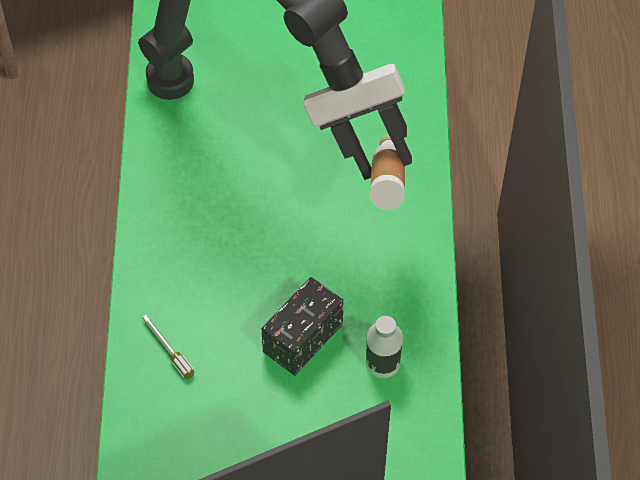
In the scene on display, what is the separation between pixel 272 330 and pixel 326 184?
337 mm

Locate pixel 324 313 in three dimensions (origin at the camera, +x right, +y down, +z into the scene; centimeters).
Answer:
(0.7, 11.2, 245.4)

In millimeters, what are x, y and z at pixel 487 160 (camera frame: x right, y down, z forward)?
(373, -177, 3600)

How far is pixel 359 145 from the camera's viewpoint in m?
2.383

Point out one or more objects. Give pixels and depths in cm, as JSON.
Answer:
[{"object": "screwdriver", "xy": [175, 356], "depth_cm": 248.5}]

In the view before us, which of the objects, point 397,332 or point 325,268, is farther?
point 325,268

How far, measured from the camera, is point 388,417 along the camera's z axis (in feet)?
6.531

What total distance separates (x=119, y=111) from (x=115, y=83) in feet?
0.263

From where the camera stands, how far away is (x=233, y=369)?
2495mm

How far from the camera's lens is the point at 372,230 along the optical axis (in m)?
2.626

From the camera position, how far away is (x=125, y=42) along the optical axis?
3771 mm

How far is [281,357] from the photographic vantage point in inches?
97.26

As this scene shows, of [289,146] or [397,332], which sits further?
[289,146]

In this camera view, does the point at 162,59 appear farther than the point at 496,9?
No

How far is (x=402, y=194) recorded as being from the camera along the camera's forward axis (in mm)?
2331

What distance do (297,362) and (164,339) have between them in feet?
0.703

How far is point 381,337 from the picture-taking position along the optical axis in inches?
94.58

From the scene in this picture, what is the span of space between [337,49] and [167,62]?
482 mm
